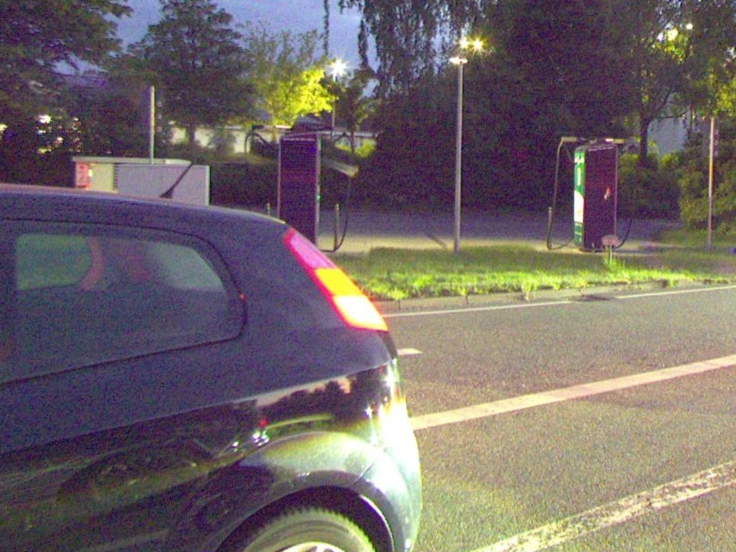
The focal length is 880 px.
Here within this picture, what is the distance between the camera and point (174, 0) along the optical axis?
46.7 meters

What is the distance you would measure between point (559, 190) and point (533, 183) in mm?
2018

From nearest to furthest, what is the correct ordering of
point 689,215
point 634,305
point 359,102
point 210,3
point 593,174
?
point 634,305 < point 593,174 < point 689,215 < point 210,3 < point 359,102

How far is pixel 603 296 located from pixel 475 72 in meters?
24.6

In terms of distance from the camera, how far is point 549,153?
117 ft

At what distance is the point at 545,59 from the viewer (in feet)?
117

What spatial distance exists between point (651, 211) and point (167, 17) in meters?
25.9

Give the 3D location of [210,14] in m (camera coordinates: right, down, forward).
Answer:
(-8.26, -13.32, 47.14)

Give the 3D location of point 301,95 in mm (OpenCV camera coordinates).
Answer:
(-5279, -14054, 71906)

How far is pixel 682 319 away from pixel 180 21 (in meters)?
40.1

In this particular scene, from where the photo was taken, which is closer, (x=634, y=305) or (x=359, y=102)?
(x=634, y=305)

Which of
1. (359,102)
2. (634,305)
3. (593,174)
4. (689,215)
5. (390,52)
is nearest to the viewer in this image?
(634,305)

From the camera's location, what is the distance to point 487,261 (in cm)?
1567

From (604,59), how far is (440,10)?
7588mm

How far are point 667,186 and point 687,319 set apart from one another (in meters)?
32.5

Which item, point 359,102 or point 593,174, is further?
point 359,102

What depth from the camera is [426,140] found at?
3498cm

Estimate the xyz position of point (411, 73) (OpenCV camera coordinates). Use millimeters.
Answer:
(1732, -7650, 34262)

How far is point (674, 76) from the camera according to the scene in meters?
38.6

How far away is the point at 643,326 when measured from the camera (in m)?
9.53

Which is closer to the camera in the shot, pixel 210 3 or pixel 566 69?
pixel 566 69

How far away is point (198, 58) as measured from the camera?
149ft

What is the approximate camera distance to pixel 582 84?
35402mm
